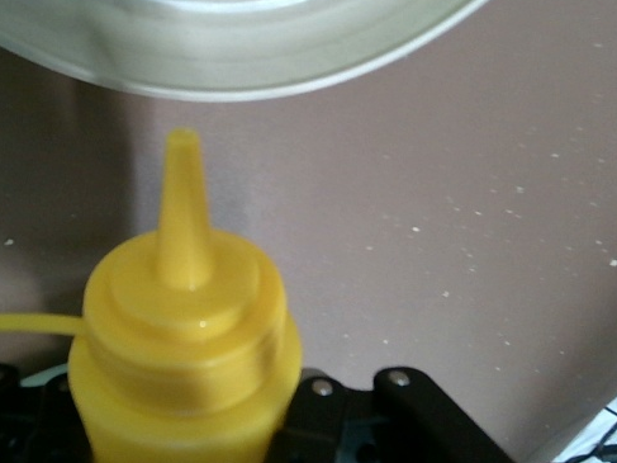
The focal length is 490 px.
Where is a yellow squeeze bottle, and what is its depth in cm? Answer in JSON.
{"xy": [186, 359], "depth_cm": 9.3}
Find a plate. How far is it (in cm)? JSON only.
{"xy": [295, 24], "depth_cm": 14.0}
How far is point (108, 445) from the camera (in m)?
0.088
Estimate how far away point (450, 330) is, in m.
0.308
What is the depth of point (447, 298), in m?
0.283
